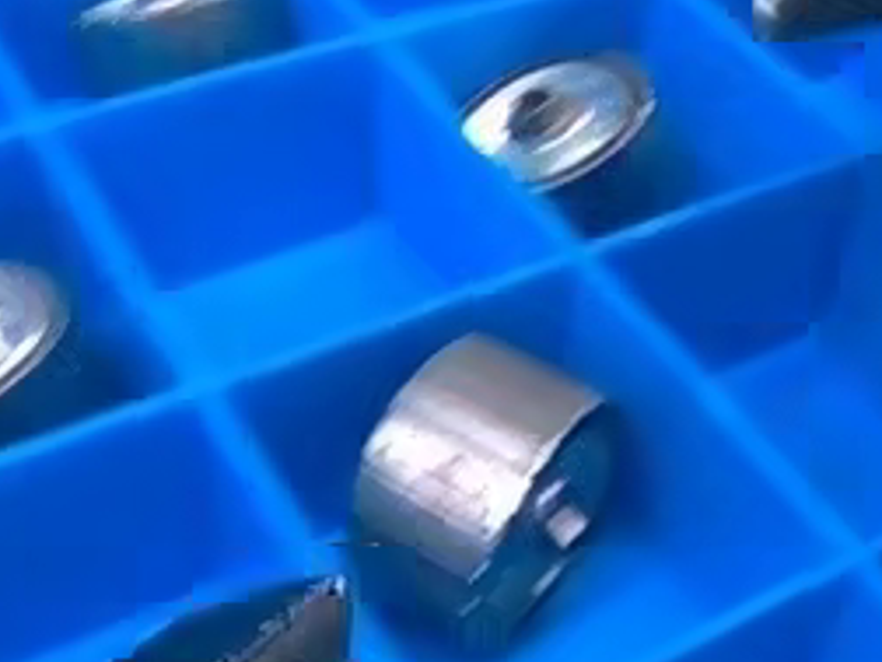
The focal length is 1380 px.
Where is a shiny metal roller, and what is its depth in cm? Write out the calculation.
Pixel: (488, 471)
Endpoints: (412, 607), (545, 369)
Span in the image = √((545 − 412)² + (607 − 369)²) = 273 px
Actual span ≈ 3.4 cm
Depth = focal length × actual span / span in the image = 1380 × 3.4 / 273 = 17.2 cm
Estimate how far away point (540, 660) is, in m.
0.180
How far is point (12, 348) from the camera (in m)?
0.174
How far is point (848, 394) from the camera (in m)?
0.216
